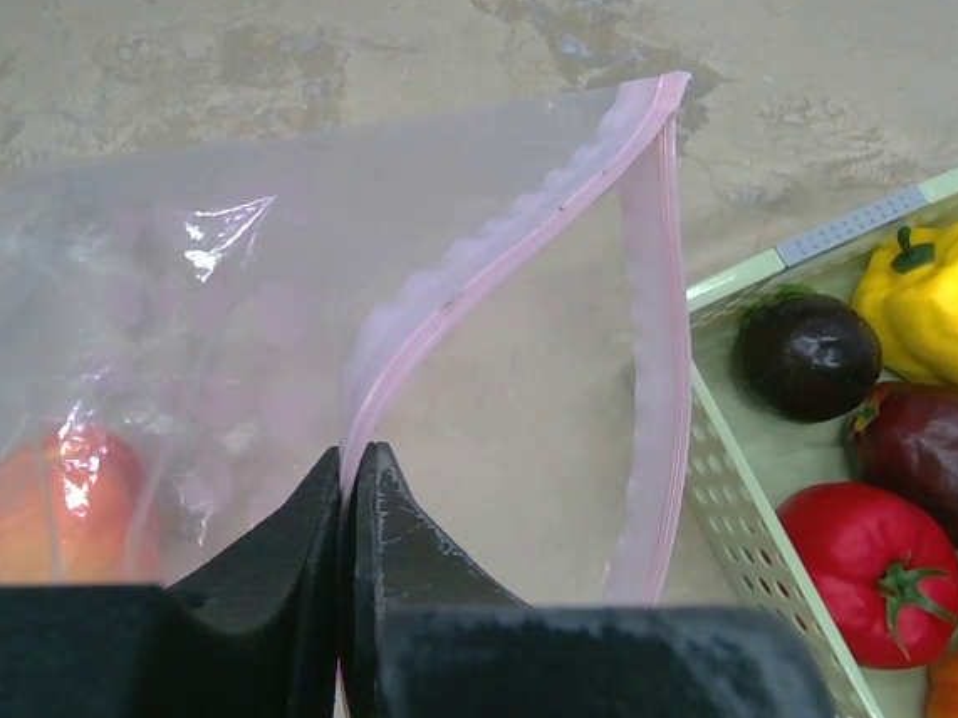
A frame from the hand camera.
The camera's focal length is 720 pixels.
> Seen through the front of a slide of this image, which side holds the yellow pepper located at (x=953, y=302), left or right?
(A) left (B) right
B
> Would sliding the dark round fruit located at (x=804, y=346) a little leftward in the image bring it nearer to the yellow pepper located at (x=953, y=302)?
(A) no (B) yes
A
